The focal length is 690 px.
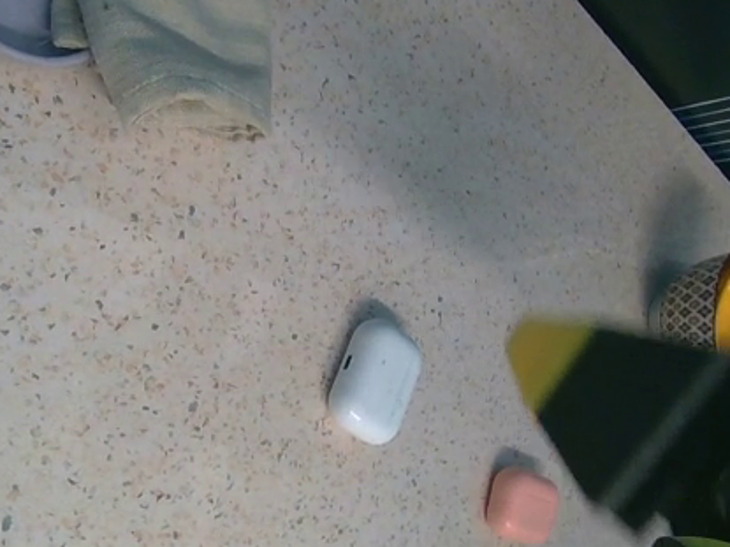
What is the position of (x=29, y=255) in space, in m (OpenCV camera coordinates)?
(-0.122, -0.007, 0.239)

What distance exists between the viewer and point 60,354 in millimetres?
246

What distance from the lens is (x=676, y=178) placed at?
25.32 inches

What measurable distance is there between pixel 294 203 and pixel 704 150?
1.756 feet

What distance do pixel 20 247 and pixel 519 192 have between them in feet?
1.06

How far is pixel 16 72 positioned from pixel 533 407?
213mm

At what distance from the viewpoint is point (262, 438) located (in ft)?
1.02

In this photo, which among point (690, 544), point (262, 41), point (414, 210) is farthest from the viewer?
point (414, 210)

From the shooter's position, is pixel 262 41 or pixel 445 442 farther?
pixel 445 442

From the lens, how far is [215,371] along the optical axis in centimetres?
29.4

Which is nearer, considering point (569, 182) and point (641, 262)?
point (569, 182)

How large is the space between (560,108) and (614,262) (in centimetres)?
13.4

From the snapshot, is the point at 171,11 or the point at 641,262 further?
the point at 641,262

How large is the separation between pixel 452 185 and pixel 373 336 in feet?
0.40

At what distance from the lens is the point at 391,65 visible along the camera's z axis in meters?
0.38

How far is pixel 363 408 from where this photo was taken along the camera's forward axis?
33.5 centimetres

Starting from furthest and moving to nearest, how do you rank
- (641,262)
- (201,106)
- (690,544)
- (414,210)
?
1. (641,262)
2. (414,210)
3. (201,106)
4. (690,544)

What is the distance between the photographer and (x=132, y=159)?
0.886 ft

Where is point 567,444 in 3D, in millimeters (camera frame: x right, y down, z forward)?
(61, 52, 212)

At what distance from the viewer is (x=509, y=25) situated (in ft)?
1.51

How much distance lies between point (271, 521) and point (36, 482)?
115mm

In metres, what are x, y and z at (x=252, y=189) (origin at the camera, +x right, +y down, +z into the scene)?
(-0.052, -0.038, 0.312)

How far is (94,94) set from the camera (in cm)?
25.9
